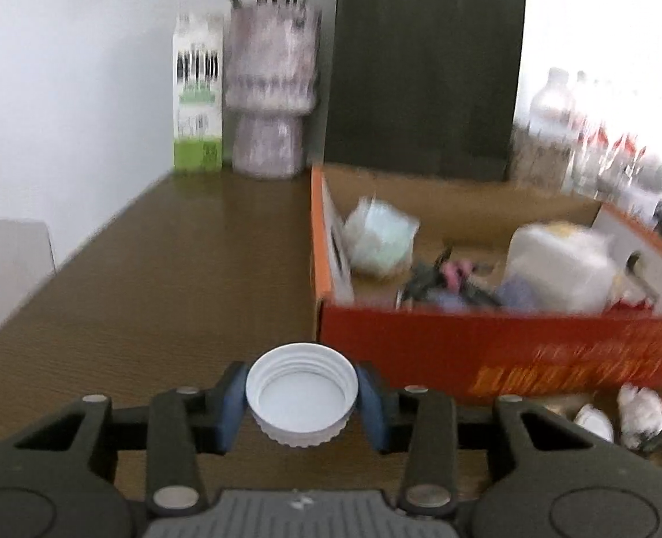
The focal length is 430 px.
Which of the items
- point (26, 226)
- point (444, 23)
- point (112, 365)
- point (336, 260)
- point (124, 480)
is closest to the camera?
point (124, 480)

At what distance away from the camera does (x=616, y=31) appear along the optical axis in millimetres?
540

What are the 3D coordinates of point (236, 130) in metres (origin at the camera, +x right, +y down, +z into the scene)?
(-0.133, -0.198, 0.584)

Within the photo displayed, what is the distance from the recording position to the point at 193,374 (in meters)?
0.246

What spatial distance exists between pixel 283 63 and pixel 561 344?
46.3cm

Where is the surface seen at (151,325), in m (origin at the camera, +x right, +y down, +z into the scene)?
(-0.125, 0.040, 0.282)

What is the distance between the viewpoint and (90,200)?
73.2 cm

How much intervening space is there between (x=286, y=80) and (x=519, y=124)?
32.5 cm

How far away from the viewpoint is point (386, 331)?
0.201m

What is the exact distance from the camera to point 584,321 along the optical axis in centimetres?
20.4

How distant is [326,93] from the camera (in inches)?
22.70

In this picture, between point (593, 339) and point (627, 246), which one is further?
point (627, 246)

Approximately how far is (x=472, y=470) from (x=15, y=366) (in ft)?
0.928

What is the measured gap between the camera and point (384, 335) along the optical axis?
202 millimetres

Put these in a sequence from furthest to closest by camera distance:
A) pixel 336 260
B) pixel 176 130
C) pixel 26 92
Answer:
pixel 26 92 > pixel 176 130 > pixel 336 260

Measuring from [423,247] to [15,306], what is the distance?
3.216ft

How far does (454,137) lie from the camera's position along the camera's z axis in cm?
54.7

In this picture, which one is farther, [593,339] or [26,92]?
[26,92]

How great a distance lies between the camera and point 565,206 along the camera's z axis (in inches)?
16.35

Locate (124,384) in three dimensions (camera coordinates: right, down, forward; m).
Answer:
(-0.122, 0.070, 0.229)

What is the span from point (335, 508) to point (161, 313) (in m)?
0.269

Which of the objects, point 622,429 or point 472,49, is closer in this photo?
point 622,429

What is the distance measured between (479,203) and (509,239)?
0.056 metres
